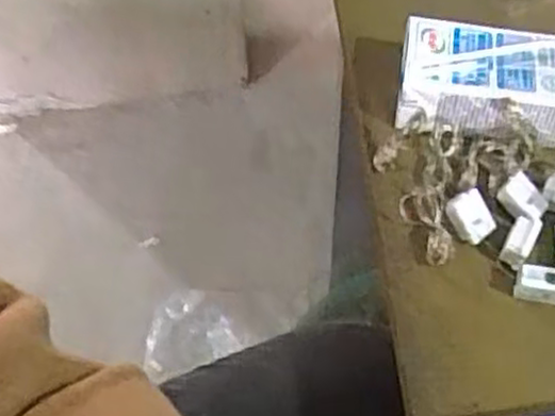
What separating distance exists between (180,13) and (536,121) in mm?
870

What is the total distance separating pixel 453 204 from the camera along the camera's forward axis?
43.3 cm

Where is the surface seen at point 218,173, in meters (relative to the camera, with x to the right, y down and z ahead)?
(-0.092, -0.055, 1.283)

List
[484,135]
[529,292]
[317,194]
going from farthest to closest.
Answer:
[317,194]
[484,135]
[529,292]

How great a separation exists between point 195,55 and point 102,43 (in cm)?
14.5

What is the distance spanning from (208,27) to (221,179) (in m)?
0.24

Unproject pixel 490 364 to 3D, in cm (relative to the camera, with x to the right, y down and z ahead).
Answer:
(11.0, 8.1, 40.3)

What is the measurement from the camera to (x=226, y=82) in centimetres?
136.1

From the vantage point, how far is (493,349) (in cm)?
40.8

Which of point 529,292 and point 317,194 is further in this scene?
point 317,194

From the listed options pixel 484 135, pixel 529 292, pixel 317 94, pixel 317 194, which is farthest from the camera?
pixel 317 94

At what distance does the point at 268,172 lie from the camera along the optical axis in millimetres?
1264

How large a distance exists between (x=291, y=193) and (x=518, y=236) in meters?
0.83

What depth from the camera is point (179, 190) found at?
1.30 m

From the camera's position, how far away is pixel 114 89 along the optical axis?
134.2cm

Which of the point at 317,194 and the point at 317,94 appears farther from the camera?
the point at 317,94

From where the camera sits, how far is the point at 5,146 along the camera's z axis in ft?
4.41

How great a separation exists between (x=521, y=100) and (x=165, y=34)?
2.964ft

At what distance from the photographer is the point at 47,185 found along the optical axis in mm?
1323

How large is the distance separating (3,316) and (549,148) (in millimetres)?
316

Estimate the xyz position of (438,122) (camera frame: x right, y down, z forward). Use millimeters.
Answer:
(98, -52, 471)

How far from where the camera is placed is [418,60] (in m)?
0.47

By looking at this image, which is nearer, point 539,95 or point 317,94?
point 539,95
